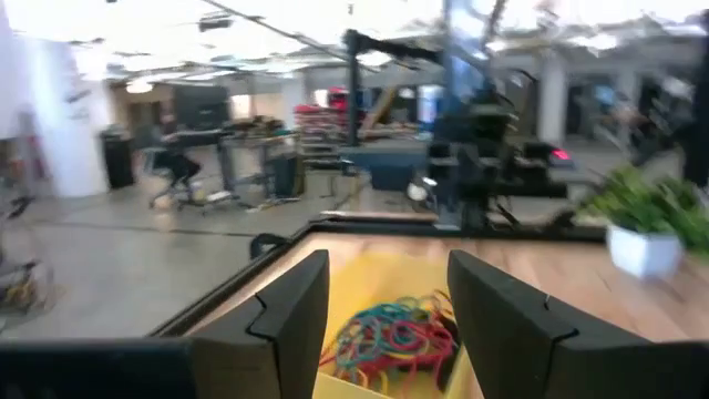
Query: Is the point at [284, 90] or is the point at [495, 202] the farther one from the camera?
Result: point at [284, 90]
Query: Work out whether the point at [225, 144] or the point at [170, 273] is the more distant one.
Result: point at [225, 144]
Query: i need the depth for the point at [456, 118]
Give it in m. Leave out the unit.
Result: 0.57
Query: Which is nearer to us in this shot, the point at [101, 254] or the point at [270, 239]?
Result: point at [270, 239]
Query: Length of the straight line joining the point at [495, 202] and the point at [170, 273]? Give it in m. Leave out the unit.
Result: 2.20
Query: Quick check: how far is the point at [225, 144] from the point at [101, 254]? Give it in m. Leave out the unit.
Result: 1.56
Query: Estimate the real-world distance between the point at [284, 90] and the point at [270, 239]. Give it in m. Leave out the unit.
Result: 4.03
